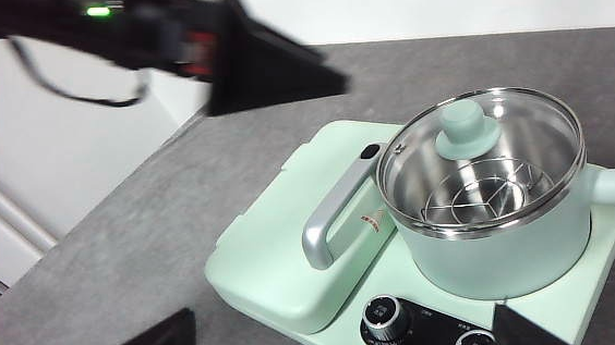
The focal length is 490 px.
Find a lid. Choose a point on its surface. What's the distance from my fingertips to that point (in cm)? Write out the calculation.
Where the fingertips would meet: pixel (347, 323), depth: about 12.3 cm
Lid: pixel (483, 180), depth: about 42.6 cm
Forward = object depth - fingertip depth = 42.6 - 12.3 = 30.3 cm
Right of the fingertips: about 12.0 cm
Down from the fingertips: about -5.1 cm
Distance = sqrt(forward^2 + right^2 + down^2) = sqrt(30.3^2 + 12.0^2 + (-5.1)^2) = 33.0 cm
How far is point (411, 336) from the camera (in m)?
0.395
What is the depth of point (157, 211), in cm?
80.0
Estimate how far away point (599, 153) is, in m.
0.525
